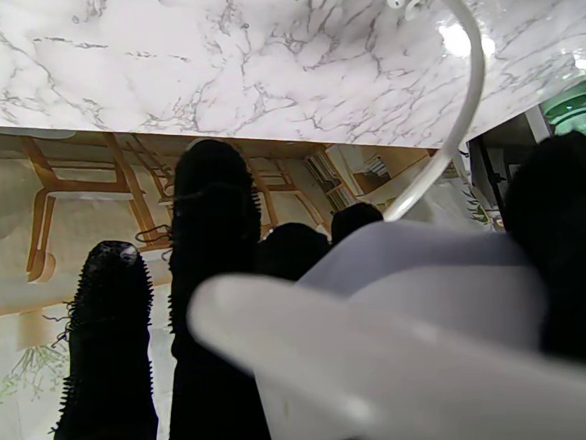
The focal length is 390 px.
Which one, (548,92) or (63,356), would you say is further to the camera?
(548,92)

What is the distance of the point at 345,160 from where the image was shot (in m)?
1.192

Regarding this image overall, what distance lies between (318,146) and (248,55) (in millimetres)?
773

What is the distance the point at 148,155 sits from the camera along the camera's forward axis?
0.786m

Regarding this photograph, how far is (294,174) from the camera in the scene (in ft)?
3.259

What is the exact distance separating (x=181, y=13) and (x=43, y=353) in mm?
466

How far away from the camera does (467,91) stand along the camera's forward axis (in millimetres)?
537

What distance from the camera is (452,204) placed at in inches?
49.98

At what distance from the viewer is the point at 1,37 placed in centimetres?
30.3

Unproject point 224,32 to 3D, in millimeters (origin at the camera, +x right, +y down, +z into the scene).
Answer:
(-59, -164, 352)

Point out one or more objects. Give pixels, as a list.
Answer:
- power strip [422, 309]

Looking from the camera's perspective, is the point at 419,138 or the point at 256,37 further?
the point at 419,138

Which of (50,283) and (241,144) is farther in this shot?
(241,144)

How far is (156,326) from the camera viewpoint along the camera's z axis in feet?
2.005

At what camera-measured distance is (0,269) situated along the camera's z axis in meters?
0.554

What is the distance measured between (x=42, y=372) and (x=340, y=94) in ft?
1.726

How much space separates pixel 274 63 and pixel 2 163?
488 millimetres

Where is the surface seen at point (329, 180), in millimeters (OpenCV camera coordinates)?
(100, -106, 1065)
